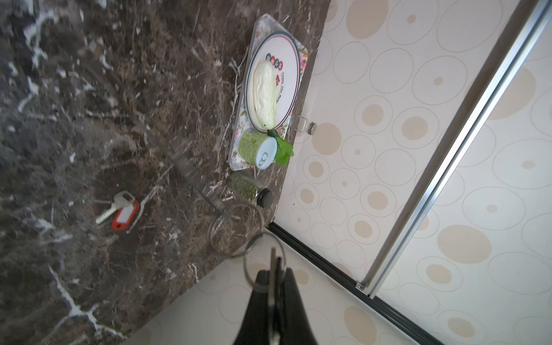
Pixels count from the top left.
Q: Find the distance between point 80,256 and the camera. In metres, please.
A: 0.270
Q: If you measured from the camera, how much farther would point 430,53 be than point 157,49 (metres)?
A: 0.222
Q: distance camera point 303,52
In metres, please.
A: 0.495
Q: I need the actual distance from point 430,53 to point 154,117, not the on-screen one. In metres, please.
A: 0.616
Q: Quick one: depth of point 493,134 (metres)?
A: 0.438
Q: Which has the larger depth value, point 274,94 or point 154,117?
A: point 274,94
